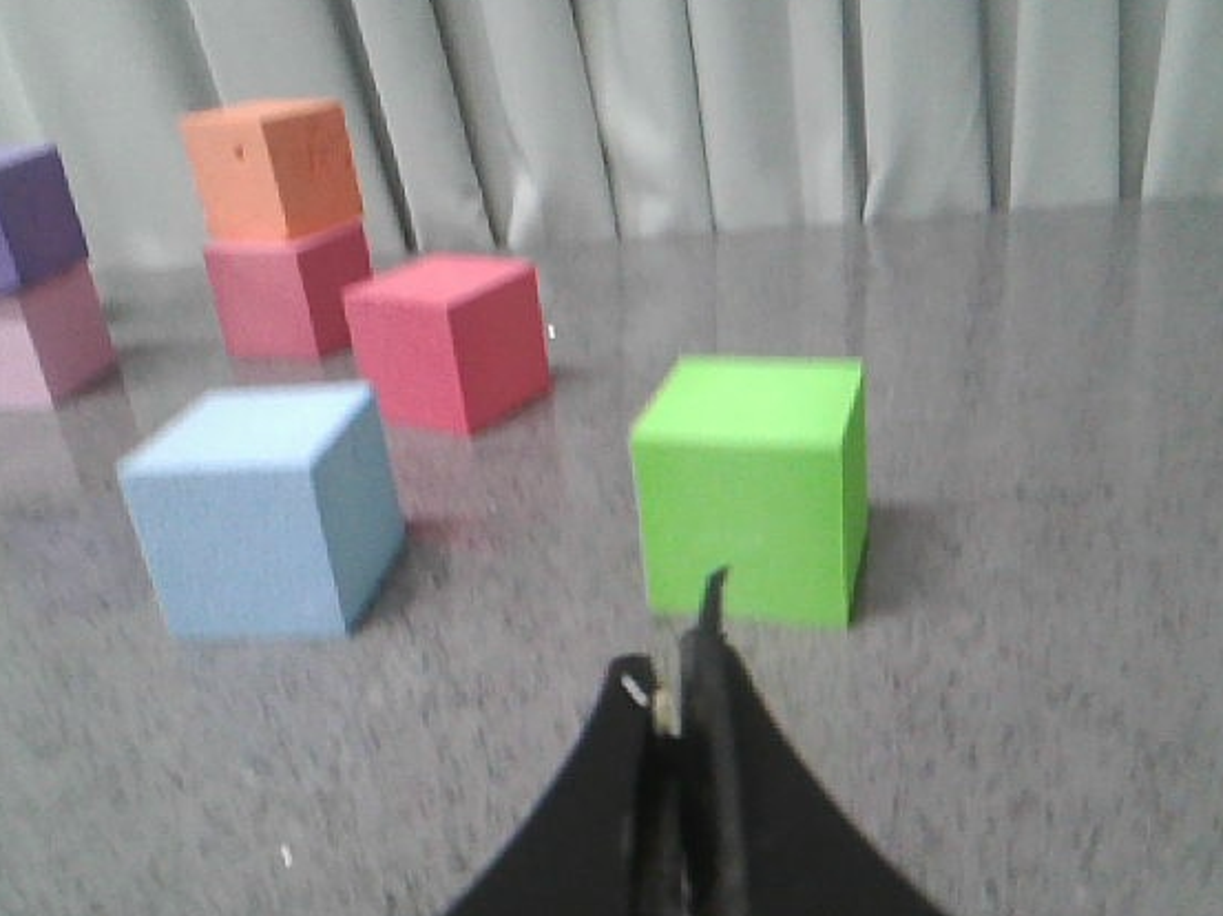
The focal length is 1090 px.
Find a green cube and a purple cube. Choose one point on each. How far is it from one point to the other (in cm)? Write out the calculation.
Green cube: pixel (748, 445), depth ≈ 30.5 cm
Purple cube: pixel (16, 220), depth ≈ 51.7 cm
Offset across the image ≈ 34.3 cm
Depth offset = 51.7 - 30.5 = 21.2 cm
Straight-line distance = √(offset across the image² + depth offset²) = √(34.3² + 21.2²) = 40.3 cm
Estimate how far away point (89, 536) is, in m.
0.42
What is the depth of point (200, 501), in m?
0.33
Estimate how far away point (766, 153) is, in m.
0.75
